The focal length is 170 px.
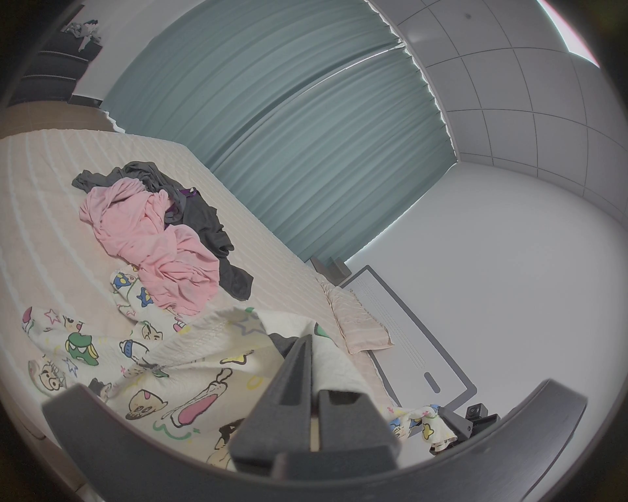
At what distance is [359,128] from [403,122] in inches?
22.73

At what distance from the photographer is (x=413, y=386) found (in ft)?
2.527

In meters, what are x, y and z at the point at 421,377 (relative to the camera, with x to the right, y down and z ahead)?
(0.666, 0.782, 0.776)

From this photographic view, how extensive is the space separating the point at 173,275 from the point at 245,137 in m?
1.378

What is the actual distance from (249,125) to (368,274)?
1.779 metres

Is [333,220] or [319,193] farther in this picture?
[333,220]

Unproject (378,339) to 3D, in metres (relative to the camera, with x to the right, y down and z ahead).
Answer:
(0.447, 0.608, 1.035)

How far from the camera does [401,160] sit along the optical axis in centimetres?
162.7

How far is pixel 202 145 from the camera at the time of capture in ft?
3.801

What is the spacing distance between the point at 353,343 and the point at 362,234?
1.327 metres

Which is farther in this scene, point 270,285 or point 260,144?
point 260,144

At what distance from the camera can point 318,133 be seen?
134.3 centimetres

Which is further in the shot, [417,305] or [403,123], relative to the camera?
[403,123]

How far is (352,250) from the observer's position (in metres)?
2.052

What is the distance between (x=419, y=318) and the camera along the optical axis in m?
1.066

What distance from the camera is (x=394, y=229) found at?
6.161ft

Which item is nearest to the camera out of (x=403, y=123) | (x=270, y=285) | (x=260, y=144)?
(x=270, y=285)

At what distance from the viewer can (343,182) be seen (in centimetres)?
162.0

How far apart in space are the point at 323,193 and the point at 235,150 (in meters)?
0.904

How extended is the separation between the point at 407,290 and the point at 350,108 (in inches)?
67.89

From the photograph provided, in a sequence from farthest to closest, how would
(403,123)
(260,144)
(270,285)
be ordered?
(403,123)
(260,144)
(270,285)

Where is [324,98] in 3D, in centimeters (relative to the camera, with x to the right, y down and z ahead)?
(10.5, -136.2, 119.1)

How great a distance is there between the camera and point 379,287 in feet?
4.895
